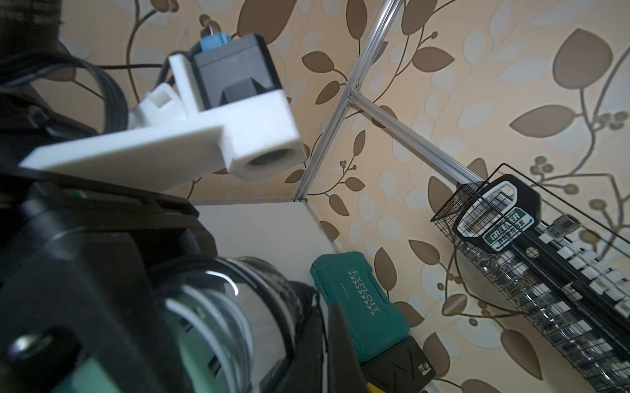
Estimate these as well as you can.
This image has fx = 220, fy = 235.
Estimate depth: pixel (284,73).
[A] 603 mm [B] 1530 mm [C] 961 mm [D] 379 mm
A
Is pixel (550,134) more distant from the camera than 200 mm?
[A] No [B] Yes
B
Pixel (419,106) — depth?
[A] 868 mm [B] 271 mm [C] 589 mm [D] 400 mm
C
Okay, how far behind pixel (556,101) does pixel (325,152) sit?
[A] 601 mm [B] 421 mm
B
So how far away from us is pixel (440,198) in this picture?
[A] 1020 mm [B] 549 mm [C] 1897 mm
B
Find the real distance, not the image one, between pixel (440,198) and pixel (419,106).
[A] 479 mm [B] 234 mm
B
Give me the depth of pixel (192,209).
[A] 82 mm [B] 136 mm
B
